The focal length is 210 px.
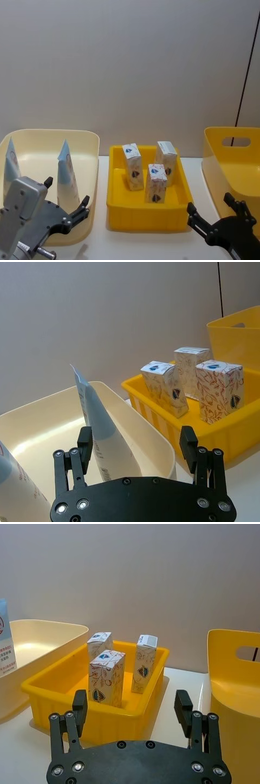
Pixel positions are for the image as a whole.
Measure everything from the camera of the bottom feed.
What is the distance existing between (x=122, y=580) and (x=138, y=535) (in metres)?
0.100

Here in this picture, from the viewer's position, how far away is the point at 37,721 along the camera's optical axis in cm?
31.3

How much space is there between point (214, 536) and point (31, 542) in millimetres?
437

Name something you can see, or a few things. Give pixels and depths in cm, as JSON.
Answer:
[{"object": "cartons", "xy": [105, 678], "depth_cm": 29.1}]

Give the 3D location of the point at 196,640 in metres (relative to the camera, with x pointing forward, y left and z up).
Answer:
(0.496, -0.153, 0.032)

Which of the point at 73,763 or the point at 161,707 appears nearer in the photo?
the point at 73,763

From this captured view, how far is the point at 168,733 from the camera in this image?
0.325 m

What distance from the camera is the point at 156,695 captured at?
1.349 ft

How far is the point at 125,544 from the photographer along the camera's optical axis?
467 millimetres

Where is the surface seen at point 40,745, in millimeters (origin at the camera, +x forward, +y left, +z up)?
(285, 123, -126)

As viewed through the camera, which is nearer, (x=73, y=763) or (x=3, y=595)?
(x=73, y=763)

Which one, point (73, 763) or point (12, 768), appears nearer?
point (73, 763)

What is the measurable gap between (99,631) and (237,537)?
1.176ft

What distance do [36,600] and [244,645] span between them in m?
0.536

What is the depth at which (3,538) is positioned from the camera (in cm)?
54.9

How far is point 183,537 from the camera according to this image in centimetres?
43.1

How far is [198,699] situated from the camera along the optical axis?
41.5 cm

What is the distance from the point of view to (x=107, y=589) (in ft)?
1.693
